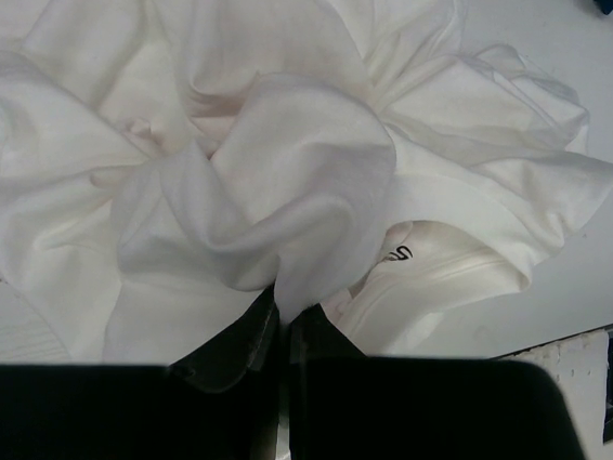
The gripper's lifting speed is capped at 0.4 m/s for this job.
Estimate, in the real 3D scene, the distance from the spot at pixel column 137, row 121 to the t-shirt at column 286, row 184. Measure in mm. 121
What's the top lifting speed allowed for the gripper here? The lifting speed is capped at 0.4 m/s.
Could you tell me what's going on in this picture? A dark gripper is holding a fold of crumpled white fabric that is spread over a pale surface, with a small black marking visible inside one of its openings.
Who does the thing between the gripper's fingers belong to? The photo can't show who owns it, so I can't tell.
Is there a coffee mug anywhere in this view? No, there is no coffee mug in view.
